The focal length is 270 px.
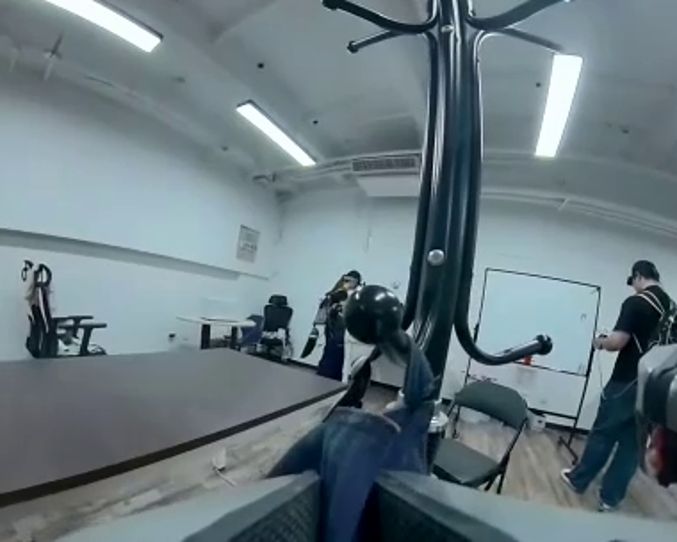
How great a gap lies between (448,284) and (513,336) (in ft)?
9.243

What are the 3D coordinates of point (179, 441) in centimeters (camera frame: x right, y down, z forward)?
(-32.2, 32.2, 41.3)

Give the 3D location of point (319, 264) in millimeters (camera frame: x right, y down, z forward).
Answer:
(-309, -109, 4501)

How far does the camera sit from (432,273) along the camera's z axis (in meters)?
0.195

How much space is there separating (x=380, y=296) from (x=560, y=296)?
3138 millimetres

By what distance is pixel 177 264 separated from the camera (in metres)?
3.281

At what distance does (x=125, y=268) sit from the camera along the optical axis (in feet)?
8.811

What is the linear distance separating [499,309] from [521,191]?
1584 millimetres

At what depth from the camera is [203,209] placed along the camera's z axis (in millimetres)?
3585

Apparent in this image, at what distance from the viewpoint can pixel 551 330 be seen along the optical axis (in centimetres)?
225.8

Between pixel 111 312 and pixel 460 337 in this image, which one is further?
pixel 111 312

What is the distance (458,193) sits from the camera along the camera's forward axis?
0.206 meters

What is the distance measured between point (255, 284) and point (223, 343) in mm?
1452

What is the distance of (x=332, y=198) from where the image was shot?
4.649 m

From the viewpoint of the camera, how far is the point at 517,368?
2.570 metres

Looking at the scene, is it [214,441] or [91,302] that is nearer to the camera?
[214,441]

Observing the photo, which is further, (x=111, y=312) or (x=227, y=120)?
(x=227, y=120)

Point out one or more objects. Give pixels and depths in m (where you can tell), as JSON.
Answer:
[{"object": "blue cloth", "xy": [362, 444]}, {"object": "coat stand", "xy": [439, 200], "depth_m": 0.203}]
